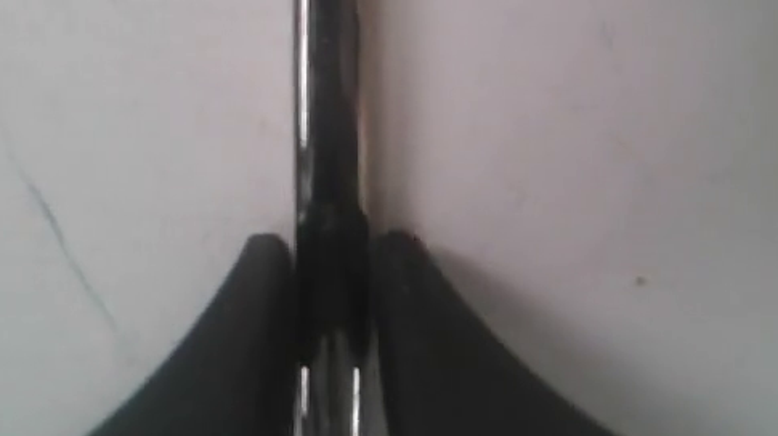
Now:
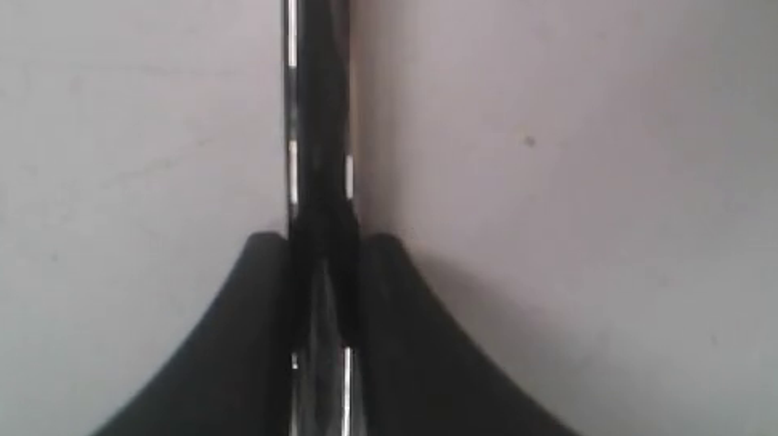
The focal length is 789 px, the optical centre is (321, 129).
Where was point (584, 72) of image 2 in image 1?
[745, 209]
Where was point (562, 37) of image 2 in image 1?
[720, 173]
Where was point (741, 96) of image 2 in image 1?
out of view
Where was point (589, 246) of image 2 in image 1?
[752, 390]
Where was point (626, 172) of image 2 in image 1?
out of view
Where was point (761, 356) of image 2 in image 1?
out of view
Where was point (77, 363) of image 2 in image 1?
out of view
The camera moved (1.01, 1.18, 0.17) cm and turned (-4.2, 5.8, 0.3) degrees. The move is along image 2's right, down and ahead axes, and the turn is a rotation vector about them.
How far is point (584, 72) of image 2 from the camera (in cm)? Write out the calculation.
Same point in image 1: (745, 209)
Lens distortion: small
Corrected for the turn = (745, 209) rotated by (4.2, -5.8, -0.3) degrees = (646, 147)
Parallax in y = 147 - 72 = 75 px
Pixels from centre = 147 - 129 = 18 px
Depth = (focal length * move down - pixels from centre * move ahead) / parallax = (789 * 1.18 - 18 * 0.17) / 75 = (931.02 - 3.06) / 75 = 927.96 / 75 = 12.4 cm
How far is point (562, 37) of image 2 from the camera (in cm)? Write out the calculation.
Same point in image 1: (720, 173)
Lens distortion: small
Corrected for the turn = (720, 173) rotated by (4.2, -5.8, -0.3) degrees = (624, 113)
Parallax in y = 113 - 37 = 76 px
Pixels from centre = 113 - 129 = -16 px
Depth = (focal length * move down - pixels from centre * move ahead) / parallax = (789 * 1.18 - (-16) * 0.17) / 76 = (931.02 - (-2.72)) / 76 = 933.74 / 76 = 12.3 cm
